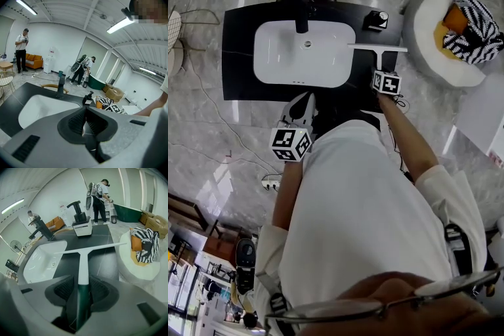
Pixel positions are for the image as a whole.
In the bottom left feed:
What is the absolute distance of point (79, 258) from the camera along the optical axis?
15.3cm

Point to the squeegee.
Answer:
[83, 263]

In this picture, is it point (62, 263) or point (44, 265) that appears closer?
point (62, 263)

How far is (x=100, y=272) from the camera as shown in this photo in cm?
11.3

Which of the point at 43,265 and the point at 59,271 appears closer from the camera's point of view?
the point at 59,271

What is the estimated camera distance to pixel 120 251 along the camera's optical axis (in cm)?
60.2

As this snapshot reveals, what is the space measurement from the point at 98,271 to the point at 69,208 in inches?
113.55

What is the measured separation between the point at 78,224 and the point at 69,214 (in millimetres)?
2657

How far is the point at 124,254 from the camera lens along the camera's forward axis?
0.577 meters

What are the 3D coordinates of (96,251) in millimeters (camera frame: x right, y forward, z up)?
(39, 150, 1)

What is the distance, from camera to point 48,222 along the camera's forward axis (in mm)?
2547

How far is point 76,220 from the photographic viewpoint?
0.553 feet

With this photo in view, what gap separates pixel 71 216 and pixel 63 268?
2813 mm

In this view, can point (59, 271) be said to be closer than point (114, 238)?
Yes

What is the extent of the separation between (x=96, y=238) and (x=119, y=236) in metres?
1.314

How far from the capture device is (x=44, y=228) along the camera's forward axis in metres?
0.256

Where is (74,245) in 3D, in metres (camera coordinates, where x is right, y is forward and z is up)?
(-0.038, 0.198, 0.026)

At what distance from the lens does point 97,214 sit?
1.415 metres
